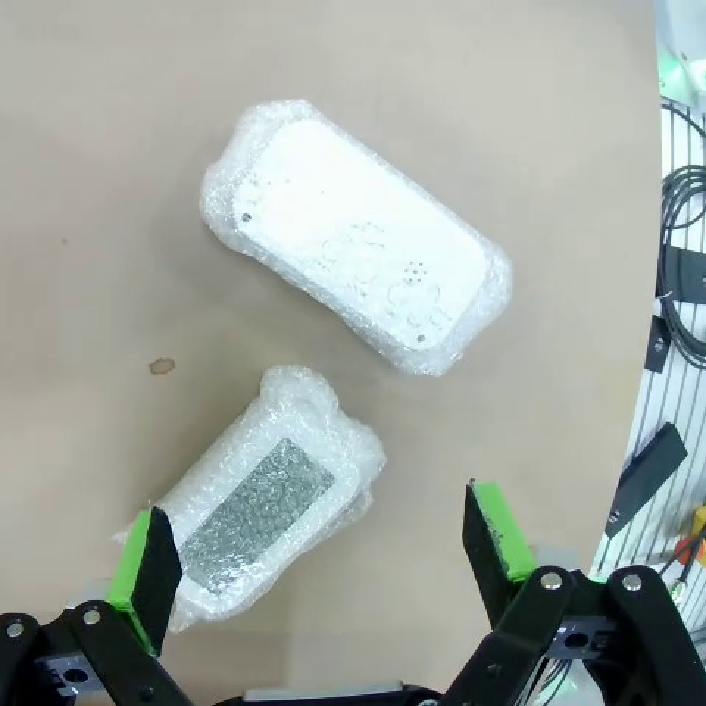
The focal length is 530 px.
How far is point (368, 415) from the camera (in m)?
0.342
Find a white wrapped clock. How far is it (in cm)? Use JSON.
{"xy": [353, 237], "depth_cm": 26.3}
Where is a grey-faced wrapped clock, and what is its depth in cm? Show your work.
Position in the image: (258, 508)
Edge pixels: (203, 454), (297, 556)
Span in the image = sqrt((297 - 203)^2 + (556 - 454)^2) = 139 px
True span: about 8.3 cm
Distance from the camera = focal length * true span / span in the image = 530 * 8.3 / 139 = 31.6 cm
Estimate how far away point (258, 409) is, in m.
0.294
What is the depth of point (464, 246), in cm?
26.8
